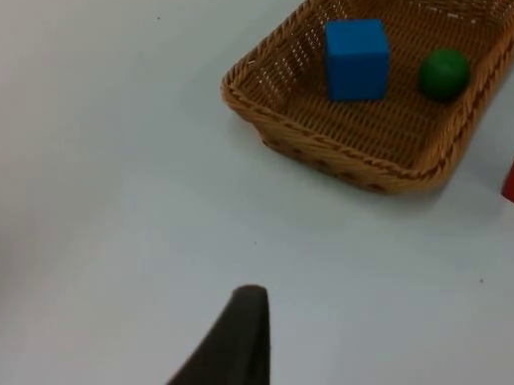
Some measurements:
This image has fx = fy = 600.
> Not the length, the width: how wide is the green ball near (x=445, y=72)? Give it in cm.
approx. 4.2 cm
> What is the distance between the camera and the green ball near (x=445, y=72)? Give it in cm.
approx. 51.6 cm
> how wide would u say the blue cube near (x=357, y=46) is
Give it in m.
approx. 0.052 m
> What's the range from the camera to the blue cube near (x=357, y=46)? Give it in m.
approx. 0.503 m
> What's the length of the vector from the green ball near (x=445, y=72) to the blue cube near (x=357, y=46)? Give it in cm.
approx. 8.0 cm
